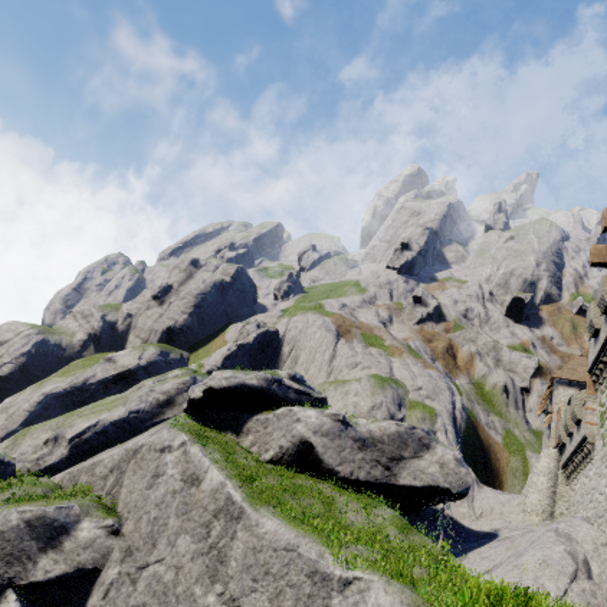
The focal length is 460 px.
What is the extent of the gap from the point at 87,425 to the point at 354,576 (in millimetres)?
28501

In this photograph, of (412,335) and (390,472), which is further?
(412,335)

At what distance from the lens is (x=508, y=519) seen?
36.6 metres

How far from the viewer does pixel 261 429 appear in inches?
1199

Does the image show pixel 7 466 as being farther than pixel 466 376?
No

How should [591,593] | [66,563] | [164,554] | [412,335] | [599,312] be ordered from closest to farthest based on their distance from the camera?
1. [591,593]
2. [164,554]
3. [66,563]
4. [599,312]
5. [412,335]

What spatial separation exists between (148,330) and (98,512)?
45.5 metres

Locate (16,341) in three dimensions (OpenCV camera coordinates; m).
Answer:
(-39.18, 5.18, 59.86)

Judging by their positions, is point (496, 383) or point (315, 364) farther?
point (496, 383)

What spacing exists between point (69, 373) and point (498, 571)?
52440 millimetres

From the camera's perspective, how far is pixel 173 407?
43.5 metres

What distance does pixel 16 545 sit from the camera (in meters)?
24.9

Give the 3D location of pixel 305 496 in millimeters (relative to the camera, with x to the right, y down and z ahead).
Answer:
(-14, 10574, 25685)

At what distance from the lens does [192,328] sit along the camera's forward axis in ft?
234

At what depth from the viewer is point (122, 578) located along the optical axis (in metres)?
24.8

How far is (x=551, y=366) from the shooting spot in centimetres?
7021

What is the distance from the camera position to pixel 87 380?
56918 millimetres

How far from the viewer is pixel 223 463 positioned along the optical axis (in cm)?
2613

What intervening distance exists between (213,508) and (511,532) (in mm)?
21199

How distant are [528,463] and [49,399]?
180ft

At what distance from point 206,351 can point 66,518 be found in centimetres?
4372

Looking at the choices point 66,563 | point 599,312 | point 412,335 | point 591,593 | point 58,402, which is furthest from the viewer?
point 412,335

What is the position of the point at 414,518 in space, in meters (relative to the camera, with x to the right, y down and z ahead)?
(8.54, 16.84, 37.57)
